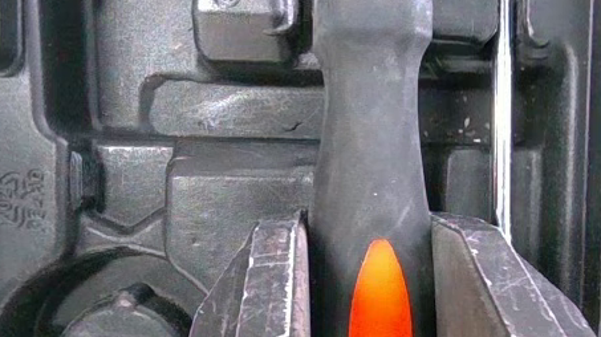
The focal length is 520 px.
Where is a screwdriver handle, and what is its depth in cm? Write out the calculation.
Location: (372, 23)
Endpoints: (314, 187), (423, 186)
Size in pixels = √((423 − 314)² + (187 − 186)²) = 109 px
Real size ≈ 1.9 cm
Depth = focal length × real size ÷ size in pixels = 520 × 1.9 ÷ 109 = 9.1 cm
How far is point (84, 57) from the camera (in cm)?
11.8
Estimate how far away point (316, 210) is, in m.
0.091
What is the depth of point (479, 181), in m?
0.120
